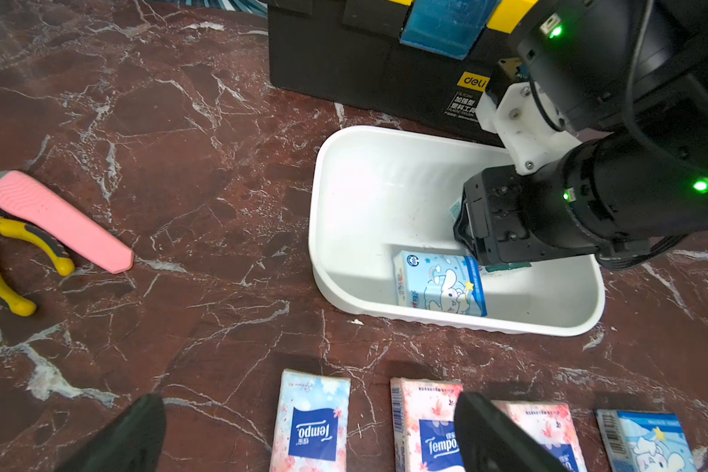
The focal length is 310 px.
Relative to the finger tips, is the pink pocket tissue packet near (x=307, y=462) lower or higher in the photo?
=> In the photo, the pink pocket tissue packet near (x=307, y=462) appears lower than the finger tips.
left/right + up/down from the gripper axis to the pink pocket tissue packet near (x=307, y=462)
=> To line the gripper up with the pink pocket tissue packet near (x=307, y=462) in its own frame, it should move 0.1 centimeters left and 13.7 centimeters down.
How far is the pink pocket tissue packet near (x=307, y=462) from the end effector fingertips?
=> About 14.9 centimeters from the pink pocket tissue packet near (x=307, y=462).
